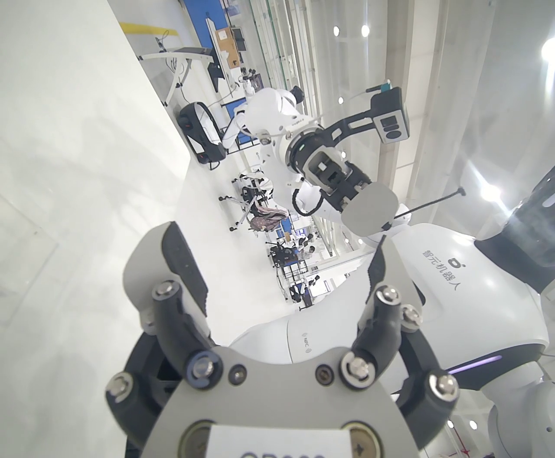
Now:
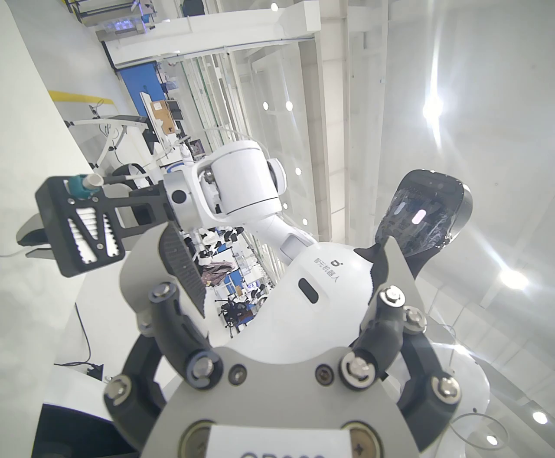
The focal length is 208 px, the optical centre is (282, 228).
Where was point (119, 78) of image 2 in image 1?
[182, 4]
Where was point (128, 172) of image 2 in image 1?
[194, 112]
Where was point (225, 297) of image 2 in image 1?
[275, 241]
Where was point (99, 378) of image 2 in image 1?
hidden
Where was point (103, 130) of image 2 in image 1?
[170, 65]
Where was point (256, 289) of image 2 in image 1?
[304, 237]
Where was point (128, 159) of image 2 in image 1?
[193, 97]
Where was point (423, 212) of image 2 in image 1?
out of view
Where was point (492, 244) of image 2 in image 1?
out of view
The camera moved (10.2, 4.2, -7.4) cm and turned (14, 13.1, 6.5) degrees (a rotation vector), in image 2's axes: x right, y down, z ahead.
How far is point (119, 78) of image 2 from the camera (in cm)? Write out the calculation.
Same point in image 1: (182, 4)
Lens distortion: too large to triangulate
Depth by eye ≈ 433.6 cm
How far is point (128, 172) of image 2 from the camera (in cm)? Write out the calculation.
Same point in image 1: (194, 112)
Lens distortion: too large to triangulate
Depth by eye ≈ 220.0 cm
